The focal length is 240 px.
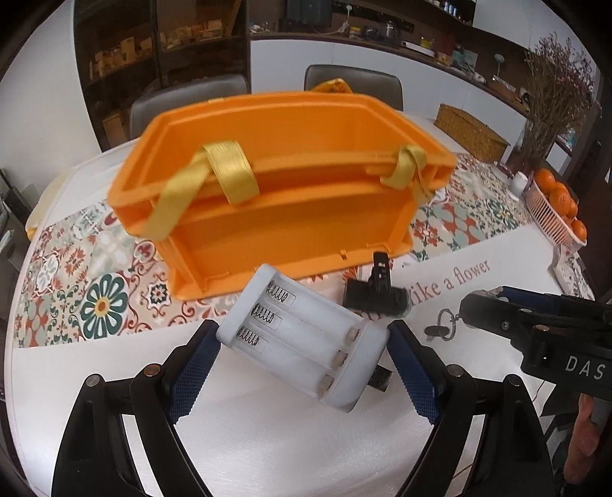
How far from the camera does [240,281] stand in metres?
0.234

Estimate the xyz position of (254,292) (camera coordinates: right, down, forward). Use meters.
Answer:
(-0.025, 0.016, 0.116)

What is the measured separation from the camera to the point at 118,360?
0.593 ft

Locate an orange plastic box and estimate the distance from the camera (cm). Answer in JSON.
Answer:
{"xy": [275, 199], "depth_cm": 15.6}

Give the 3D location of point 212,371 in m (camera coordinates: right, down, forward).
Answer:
(-0.086, 0.105, 0.193)

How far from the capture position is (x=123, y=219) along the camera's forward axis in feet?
0.413

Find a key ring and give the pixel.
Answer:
[443, 325]

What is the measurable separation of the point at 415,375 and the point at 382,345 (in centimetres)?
2.8

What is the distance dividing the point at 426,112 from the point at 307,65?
0.893 metres

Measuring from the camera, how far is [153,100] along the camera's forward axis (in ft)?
1.505

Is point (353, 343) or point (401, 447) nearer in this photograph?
point (353, 343)

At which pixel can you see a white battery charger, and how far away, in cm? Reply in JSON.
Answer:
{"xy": [301, 340], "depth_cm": 11.3}

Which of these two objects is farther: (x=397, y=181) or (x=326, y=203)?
(x=326, y=203)

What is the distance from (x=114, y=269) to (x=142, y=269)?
5.4 centimetres

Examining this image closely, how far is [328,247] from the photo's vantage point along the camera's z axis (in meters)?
0.246

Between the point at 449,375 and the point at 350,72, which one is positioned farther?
the point at 350,72

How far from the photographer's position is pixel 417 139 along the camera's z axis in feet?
0.672

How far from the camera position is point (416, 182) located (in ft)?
0.532

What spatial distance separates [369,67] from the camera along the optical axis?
2.911 ft

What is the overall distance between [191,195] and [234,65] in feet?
5.348

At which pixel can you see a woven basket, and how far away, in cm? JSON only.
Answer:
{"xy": [472, 132], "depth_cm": 50.8}
